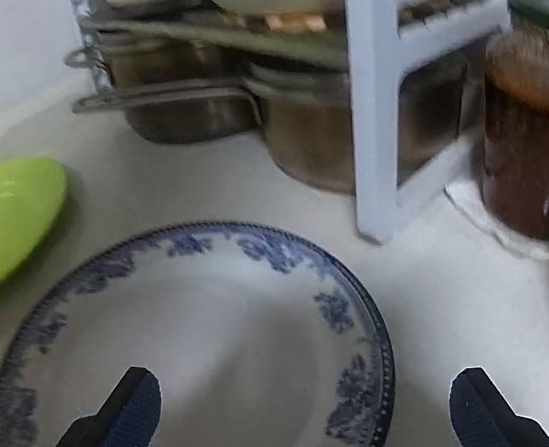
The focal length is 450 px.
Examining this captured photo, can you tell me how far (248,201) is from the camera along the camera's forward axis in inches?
12.90

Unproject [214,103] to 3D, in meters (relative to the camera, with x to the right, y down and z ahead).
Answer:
(-0.053, -0.104, 0.377)

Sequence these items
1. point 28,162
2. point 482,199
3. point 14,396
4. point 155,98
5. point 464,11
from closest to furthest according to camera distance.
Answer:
point 14,396 < point 464,11 < point 482,199 < point 155,98 < point 28,162

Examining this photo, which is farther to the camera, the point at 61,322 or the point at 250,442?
the point at 61,322

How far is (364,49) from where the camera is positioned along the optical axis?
0.180m

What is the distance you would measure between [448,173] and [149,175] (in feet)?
0.806

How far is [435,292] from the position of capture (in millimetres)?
238

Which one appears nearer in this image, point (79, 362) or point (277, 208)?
point (79, 362)

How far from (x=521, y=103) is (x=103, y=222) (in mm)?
302

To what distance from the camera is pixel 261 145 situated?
38.7 cm

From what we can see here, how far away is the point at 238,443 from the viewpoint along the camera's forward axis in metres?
0.187

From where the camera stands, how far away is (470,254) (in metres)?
0.256

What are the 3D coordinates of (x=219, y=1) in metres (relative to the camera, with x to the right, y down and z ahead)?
(-0.036, -0.137, 0.250)

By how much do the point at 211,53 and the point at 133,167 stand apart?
12.5 cm

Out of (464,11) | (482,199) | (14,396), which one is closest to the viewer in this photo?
(14,396)

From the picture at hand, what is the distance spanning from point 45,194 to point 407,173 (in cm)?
30.1

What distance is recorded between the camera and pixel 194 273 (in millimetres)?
271

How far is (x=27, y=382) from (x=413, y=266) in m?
0.238

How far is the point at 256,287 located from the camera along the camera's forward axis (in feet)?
0.839

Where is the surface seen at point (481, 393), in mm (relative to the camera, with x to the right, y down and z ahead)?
(47, 39, 88)

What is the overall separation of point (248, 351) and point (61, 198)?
0.211 metres

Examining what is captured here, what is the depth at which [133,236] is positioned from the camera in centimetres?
29.1

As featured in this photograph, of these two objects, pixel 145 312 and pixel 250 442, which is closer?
pixel 250 442
